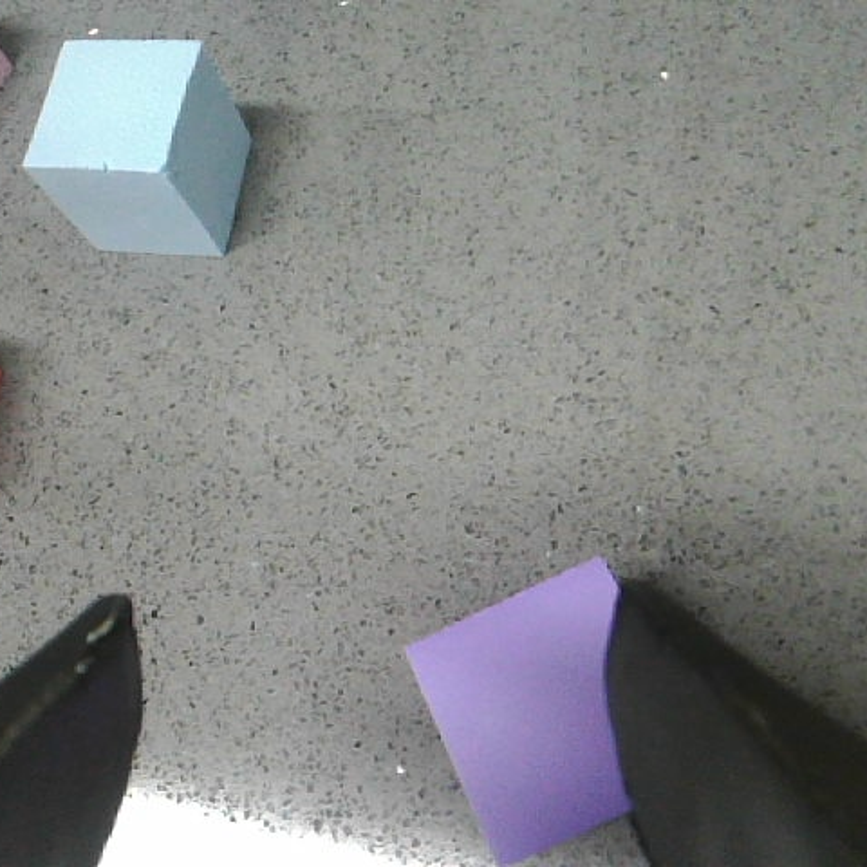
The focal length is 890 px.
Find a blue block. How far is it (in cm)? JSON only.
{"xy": [138, 152], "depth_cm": 32.4}
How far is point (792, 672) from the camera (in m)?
0.282
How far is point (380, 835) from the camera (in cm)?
28.8
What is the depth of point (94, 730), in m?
0.095
